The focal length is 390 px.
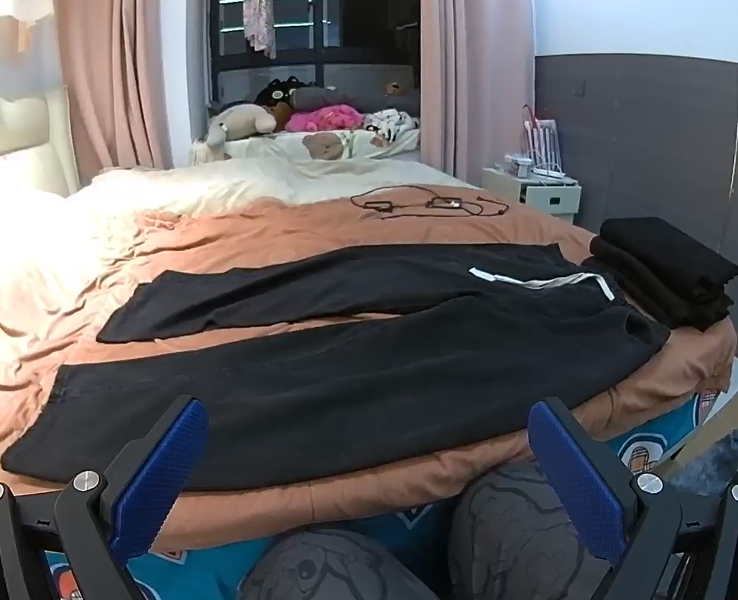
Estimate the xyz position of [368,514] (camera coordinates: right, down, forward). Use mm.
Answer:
(0, 202, 325)

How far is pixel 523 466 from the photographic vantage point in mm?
328

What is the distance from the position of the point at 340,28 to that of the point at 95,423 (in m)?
2.72

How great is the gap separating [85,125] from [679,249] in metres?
2.20

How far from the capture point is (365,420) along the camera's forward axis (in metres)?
0.38

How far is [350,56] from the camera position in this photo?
229.7cm

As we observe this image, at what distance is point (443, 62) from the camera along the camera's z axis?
5.014 ft

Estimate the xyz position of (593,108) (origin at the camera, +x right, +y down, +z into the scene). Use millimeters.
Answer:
(1098, -911, 1477)

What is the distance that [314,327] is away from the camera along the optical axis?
0.55m

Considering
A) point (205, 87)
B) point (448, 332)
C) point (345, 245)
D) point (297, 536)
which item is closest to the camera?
point (297, 536)

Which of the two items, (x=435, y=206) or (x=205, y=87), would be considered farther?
(x=205, y=87)

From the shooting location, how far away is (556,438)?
87 mm

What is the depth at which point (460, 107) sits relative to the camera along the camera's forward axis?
5.458 ft

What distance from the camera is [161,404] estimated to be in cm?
40.0

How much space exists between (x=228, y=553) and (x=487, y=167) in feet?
6.47

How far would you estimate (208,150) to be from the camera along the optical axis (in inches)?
63.78

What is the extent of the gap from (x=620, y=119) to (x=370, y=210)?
51.55 inches

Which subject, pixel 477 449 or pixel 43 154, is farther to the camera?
pixel 43 154

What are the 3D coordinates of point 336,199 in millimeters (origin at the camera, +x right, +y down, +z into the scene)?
(-102, -311, 1178)

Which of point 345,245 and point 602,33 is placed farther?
point 602,33

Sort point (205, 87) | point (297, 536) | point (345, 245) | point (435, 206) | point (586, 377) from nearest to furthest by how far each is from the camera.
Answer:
point (297, 536) < point (586, 377) < point (345, 245) < point (435, 206) < point (205, 87)

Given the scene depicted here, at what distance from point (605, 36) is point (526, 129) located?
0.70 m

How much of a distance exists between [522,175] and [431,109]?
21.39 inches
